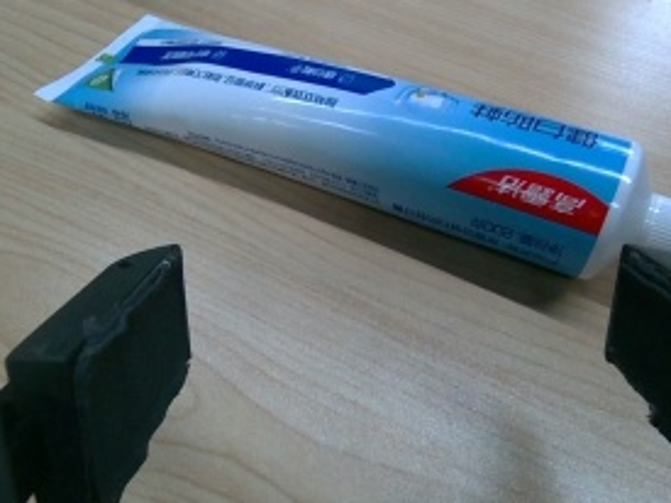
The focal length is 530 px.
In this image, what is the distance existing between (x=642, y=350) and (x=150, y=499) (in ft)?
0.345

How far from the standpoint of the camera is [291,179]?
164 millimetres

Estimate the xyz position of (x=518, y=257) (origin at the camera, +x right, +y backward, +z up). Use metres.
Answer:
(0.050, -0.143, -0.002)

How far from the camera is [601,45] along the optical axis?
212mm

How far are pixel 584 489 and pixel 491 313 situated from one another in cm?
4.7

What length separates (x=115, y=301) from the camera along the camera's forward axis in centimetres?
7.7

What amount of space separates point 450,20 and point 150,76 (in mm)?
128

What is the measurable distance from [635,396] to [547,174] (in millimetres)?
59

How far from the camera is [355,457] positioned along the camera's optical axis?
12.3cm

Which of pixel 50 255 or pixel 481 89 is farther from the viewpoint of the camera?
pixel 481 89

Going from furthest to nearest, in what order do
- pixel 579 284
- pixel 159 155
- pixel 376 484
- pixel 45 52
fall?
1. pixel 45 52
2. pixel 159 155
3. pixel 579 284
4. pixel 376 484

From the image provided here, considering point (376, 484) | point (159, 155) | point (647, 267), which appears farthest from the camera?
point (159, 155)

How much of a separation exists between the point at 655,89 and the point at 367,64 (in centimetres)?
11.0

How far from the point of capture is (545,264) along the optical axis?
139 millimetres

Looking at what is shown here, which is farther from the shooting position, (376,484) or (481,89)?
(481,89)

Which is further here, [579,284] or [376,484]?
[579,284]

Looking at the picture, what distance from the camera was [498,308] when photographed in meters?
0.144

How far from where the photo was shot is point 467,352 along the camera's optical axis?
0.450 ft

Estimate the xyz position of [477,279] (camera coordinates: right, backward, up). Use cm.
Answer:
(4.0, -14.9, -0.8)

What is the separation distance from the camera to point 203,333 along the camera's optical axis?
143 mm

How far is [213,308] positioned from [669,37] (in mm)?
214

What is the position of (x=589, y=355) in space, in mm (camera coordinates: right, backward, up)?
(66, -136, -27)

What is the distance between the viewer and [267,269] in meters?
0.154
